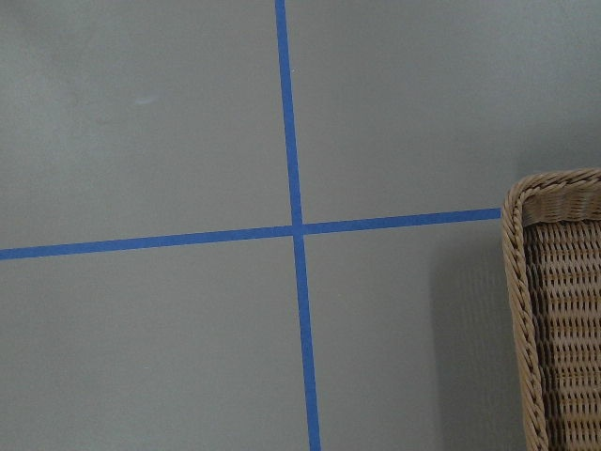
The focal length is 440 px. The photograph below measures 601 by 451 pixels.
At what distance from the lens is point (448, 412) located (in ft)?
1.280

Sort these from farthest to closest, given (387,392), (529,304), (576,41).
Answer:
(576,41) → (387,392) → (529,304)

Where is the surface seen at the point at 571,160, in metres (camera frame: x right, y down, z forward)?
(0.258, -0.064, 0.414)

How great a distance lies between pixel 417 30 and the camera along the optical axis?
435 mm

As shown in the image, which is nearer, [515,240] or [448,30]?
[515,240]

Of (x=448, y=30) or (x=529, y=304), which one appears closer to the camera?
(x=529, y=304)

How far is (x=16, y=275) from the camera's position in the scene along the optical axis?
1.384 feet

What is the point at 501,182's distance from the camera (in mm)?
413

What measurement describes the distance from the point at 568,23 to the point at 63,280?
1.824 ft

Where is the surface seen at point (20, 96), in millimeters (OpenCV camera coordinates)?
(-287, -134, 444)

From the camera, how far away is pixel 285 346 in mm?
404

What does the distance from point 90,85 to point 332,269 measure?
1.008 feet

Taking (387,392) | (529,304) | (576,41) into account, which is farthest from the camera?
(576,41)

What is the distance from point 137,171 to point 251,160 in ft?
0.370

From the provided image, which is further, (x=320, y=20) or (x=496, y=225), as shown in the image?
(x=320, y=20)

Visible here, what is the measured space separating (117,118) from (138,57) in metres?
0.067

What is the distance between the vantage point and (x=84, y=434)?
0.402m

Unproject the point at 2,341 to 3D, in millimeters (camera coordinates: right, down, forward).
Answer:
(-285, 109, 415)

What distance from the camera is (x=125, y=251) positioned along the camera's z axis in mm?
421

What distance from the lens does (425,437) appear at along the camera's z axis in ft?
1.275

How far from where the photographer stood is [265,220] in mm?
419

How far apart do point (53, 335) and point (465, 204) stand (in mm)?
410

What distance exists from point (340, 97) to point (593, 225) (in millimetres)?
262
